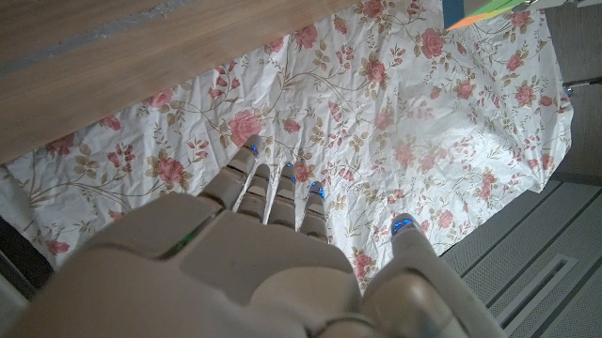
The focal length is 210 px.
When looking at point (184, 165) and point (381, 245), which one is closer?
point (184, 165)

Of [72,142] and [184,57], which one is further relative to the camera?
[72,142]

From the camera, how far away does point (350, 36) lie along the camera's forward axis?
21.94 inches

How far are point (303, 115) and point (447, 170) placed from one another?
1.698 ft

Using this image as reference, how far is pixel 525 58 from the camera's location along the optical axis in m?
0.728

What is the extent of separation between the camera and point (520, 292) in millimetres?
1573

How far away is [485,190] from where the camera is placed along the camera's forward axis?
78.3 cm

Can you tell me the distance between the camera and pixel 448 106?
64.4 centimetres

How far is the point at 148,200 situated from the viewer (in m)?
0.483

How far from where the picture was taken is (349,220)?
0.650 m

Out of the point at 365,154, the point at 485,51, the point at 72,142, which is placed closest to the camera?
the point at 72,142

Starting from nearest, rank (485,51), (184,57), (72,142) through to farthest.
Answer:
1. (184,57)
2. (72,142)
3. (485,51)

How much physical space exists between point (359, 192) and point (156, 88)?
553 millimetres

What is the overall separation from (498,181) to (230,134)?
966 millimetres

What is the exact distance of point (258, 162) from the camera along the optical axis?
54.2 cm

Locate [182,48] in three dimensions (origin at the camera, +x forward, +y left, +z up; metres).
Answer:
(0.325, 0.188, 0.183)

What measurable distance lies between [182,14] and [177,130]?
11.01 inches

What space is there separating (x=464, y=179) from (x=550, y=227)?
1609 mm

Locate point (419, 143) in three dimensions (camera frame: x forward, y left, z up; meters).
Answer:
(0.643, -0.352, 0.094)

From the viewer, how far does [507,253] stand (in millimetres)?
1510

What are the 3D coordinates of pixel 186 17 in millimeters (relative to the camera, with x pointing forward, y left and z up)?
(261, 146, 182)

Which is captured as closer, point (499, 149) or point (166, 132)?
point (166, 132)

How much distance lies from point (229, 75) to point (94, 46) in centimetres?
28.3
